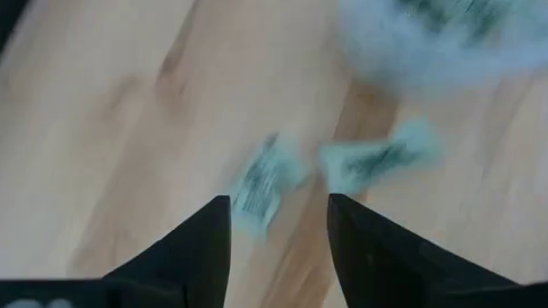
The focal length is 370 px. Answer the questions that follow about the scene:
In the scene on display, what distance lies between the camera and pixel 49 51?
0.202 metres

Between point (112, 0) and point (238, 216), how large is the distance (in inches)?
5.72

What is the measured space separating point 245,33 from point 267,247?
0.117 m

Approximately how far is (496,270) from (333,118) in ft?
0.357

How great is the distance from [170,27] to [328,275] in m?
0.159

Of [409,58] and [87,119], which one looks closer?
[409,58]

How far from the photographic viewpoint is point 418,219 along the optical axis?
0.190 m

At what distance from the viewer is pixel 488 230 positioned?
7.44 inches

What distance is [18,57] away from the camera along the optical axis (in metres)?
0.202

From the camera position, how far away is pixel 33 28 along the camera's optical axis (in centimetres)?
20.4

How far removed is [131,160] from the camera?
194mm

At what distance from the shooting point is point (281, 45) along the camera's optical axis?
0.203 m

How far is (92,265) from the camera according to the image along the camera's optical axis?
0.186m

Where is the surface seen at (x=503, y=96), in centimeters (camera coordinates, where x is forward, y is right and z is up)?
(19.9, 12.0, 3.0)

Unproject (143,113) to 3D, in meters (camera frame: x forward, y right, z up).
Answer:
(0.197, -0.072, 0.022)

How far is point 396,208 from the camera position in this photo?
0.190 meters

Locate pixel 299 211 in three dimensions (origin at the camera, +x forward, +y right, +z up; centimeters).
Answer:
(19.0, 1.3, -2.9)

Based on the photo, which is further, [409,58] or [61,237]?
[61,237]

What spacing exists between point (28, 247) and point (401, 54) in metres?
0.211

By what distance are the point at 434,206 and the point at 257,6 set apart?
0.470 feet
